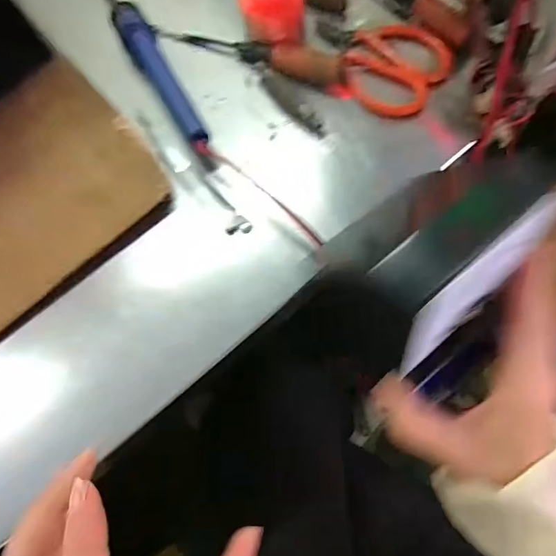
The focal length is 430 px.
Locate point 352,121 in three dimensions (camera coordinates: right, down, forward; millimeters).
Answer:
(60, -116, 347)

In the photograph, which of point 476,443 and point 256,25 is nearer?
point 476,443

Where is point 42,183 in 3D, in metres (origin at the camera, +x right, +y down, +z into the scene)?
(-0.157, -0.060, 0.341)

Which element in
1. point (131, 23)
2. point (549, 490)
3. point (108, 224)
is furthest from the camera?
point (131, 23)

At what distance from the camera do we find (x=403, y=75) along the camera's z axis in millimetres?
349

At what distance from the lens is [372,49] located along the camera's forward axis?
363mm

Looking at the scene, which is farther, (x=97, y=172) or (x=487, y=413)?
(x=97, y=172)

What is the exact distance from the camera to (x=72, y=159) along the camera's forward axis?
34.8 centimetres

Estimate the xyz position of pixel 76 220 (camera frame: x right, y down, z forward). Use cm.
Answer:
(-13.4, -3.5, 33.3)

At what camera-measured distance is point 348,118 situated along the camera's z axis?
347mm

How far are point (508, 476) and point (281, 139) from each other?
280mm

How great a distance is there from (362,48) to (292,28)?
57 millimetres

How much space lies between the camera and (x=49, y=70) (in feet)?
1.244

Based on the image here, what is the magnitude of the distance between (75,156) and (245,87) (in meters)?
0.133

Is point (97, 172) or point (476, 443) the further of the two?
point (97, 172)

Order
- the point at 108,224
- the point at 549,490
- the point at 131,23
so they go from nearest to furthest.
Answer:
1. the point at 549,490
2. the point at 108,224
3. the point at 131,23

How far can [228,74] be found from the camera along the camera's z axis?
369mm

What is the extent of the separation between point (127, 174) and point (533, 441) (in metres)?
0.324

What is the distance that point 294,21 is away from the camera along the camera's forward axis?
352mm

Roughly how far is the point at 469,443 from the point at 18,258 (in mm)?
320

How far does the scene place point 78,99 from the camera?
36.3 centimetres

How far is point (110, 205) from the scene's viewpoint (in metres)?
0.336

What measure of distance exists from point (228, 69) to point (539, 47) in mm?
221
